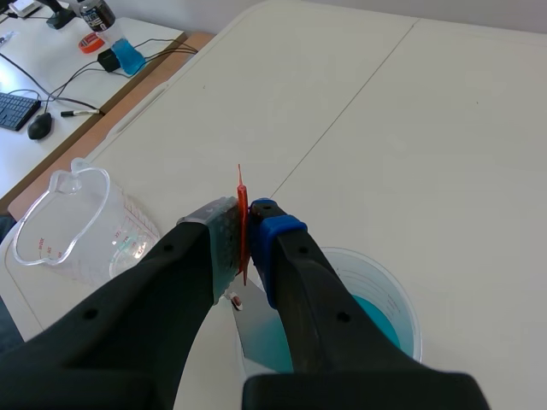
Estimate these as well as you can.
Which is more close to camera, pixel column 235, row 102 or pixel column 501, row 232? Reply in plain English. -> Pixel column 501, row 232, I think.
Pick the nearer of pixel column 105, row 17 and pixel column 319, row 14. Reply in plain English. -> Pixel column 319, row 14 is closer.
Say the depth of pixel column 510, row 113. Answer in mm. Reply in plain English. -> 303 millimeters.
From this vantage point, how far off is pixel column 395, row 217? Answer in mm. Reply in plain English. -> Approximately 285 millimeters.
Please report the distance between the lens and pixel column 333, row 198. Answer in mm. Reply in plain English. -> Its depth is about 311 millimeters.
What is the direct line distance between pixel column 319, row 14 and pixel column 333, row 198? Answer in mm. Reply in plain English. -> My estimate is 303 millimeters.
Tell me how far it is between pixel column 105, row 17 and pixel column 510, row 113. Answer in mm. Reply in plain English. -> About 919 millimeters.
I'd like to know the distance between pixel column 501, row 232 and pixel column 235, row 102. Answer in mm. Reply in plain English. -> I'd say 316 millimeters.
